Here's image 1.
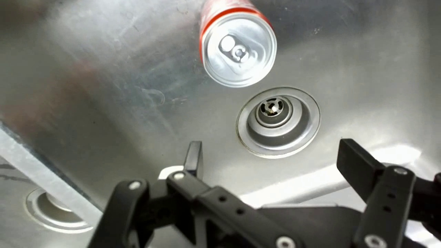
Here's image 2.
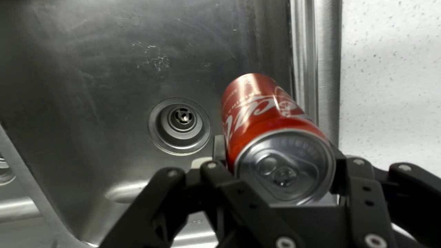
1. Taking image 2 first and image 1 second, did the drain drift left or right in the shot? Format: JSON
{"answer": "right"}
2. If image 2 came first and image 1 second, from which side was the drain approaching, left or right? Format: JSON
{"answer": "left"}
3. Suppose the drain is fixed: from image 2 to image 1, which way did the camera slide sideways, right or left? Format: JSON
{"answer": "left"}
